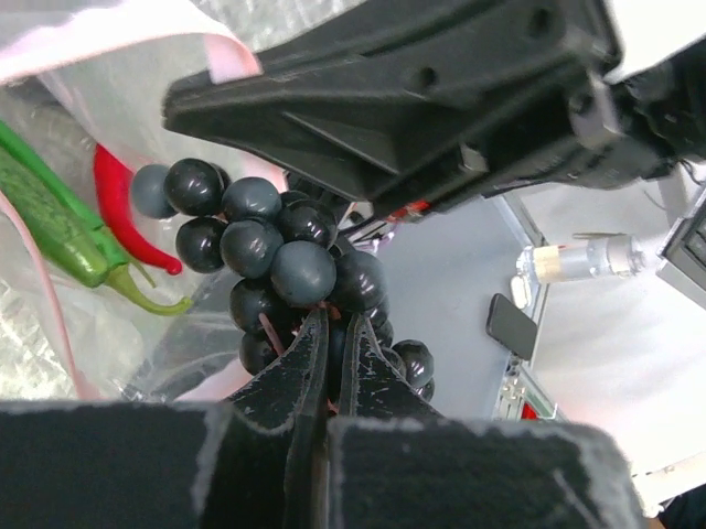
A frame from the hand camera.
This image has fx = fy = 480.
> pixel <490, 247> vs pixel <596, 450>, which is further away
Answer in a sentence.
The farther one is pixel <490, 247>.
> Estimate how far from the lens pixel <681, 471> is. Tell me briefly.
Somewhere near 83.5 cm.
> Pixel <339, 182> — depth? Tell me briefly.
Estimated at 17.9 cm.
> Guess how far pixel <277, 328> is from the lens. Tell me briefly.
Roughly 14.1 cm.
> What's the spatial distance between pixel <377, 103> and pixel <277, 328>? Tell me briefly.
Around 7.3 cm.
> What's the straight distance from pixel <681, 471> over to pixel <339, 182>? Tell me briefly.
Approximately 97.7 cm.
